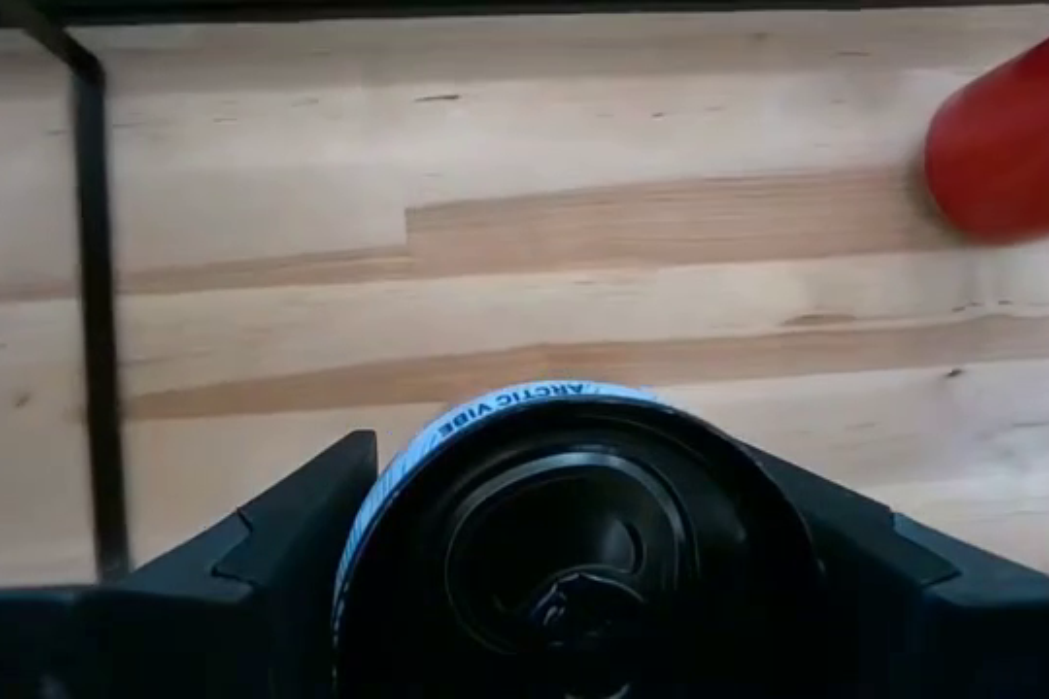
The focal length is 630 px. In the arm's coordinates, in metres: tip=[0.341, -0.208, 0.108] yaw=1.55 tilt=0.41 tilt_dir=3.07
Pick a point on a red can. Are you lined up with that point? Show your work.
Red can: pixel (1020, 136)
Going straight down, the gripper lands at: (558, 456)
Offset right in the image ≈ 0.161 m
Offset up in the image ≈ 0.093 m
Image right, in the arm's axes = (cos(yaw), sin(yaw)) = (cos(1.55), sin(1.55)) = (0.021, 1.000)
Image up, in the arm's axes = (-sin(yaw), cos(yaw)) = (-1.000, 0.021)
Move = offset right × image right + offset up × image up = 0.161 × (0.021, 1.000) + 0.093 × (-1.000, 0.021) = (-0.090, 0.163) m
New position = tip + move = (0.341, -0.208) + (-0.090, 0.163) = (0.251, -0.045) m
Length of the move = √((-0.090)² + 0.163²) = 0.186 m
Lined up (within 0.02 m)? 0.186 ≥ 0.02, so no
